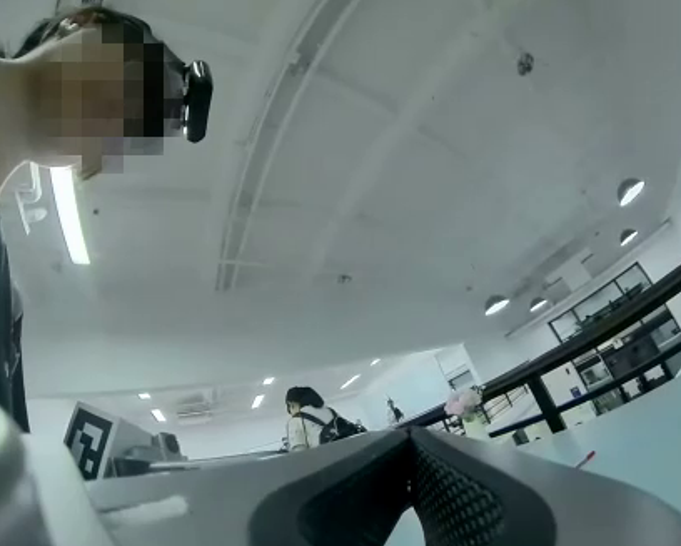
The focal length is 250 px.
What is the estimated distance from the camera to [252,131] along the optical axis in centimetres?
220.2

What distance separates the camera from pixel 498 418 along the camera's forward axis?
4.355m

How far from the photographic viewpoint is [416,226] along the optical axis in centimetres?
390.6

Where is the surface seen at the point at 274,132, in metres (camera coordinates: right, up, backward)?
(-0.639, 1.270, -2.269)

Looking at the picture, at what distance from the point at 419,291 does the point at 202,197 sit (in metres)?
4.155

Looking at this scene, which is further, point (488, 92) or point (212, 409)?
point (212, 409)

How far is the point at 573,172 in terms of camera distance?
10.801ft

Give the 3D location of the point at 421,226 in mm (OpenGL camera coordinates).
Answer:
(1267, 778, -3926)

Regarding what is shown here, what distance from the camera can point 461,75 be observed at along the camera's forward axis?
2.226 m

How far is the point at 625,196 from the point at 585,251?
292.3 cm

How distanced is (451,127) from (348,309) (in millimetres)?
3163

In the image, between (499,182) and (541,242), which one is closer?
(499,182)

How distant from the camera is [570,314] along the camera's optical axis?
5141mm

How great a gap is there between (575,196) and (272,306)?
6.125m

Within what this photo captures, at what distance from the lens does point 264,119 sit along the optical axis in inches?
80.41

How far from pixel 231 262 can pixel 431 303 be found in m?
3.901

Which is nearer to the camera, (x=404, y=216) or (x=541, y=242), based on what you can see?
(x=404, y=216)

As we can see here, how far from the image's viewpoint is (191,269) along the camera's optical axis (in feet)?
10.997

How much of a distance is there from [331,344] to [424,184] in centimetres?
281.3

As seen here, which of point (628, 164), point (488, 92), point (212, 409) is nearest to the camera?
point (488, 92)

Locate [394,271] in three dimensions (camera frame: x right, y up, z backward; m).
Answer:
(0.991, 0.043, -4.634)

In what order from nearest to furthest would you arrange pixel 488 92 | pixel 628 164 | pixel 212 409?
pixel 488 92
pixel 628 164
pixel 212 409

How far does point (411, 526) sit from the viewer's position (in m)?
0.465
